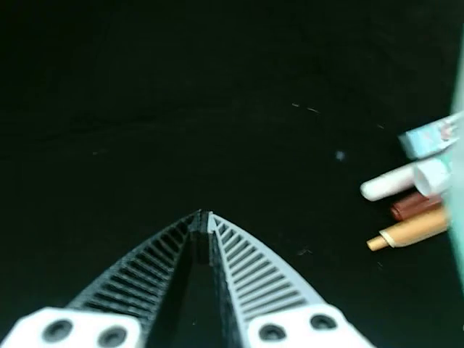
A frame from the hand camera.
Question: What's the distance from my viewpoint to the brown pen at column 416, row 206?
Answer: 20.5 cm

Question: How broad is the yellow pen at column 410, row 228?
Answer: 1.5 cm

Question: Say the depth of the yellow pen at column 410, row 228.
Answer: 20.5 cm

